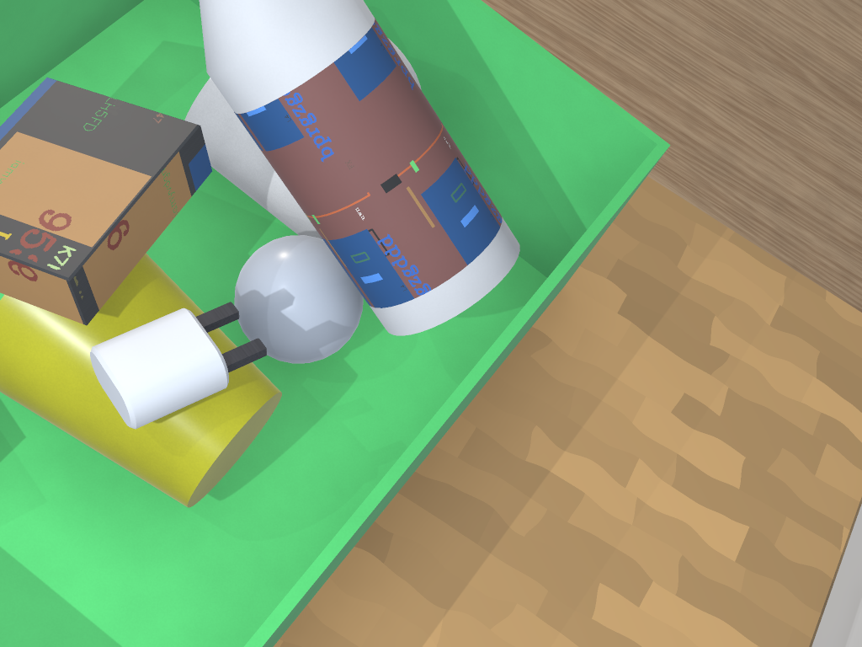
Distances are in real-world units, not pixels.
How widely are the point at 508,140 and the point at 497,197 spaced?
0.038 meters

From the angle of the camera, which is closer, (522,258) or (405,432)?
(405,432)

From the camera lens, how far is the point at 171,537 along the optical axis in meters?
0.628

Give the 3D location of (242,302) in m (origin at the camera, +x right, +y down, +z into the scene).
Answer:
(-0.082, -0.009, 0.657)

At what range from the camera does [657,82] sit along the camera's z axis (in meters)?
2.198

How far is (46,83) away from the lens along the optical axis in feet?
1.976

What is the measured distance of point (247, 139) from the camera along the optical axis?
2.241ft

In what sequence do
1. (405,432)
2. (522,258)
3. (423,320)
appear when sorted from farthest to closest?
(522,258)
(405,432)
(423,320)

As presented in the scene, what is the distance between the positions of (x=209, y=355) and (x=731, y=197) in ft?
5.437

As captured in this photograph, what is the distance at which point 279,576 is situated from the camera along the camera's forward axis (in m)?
0.635

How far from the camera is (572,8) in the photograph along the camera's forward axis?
2.219 m

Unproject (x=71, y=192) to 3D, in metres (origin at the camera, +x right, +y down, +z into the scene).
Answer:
(-0.132, -0.048, 0.562)

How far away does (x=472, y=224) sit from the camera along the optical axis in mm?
618

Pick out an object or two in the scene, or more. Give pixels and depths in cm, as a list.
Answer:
- ball [297, 300]: 64.5 cm

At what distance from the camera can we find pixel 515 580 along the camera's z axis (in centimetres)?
67.3

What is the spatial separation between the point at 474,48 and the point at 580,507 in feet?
0.708

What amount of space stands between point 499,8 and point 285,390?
157.3cm

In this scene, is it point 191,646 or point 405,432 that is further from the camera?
point 405,432
